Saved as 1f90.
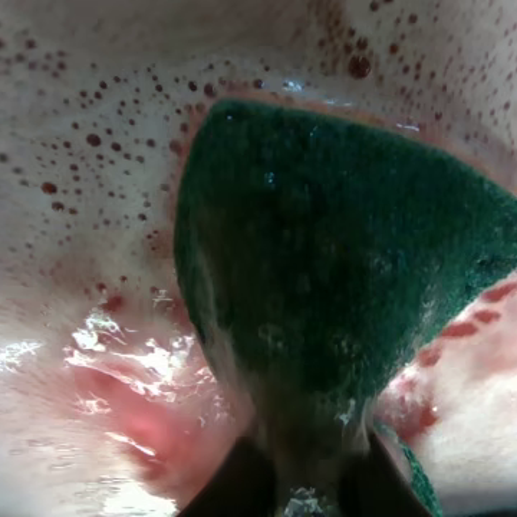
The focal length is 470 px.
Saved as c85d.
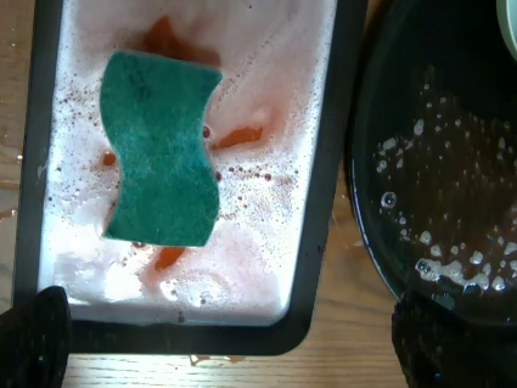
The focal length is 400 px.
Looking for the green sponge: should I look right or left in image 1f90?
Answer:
right
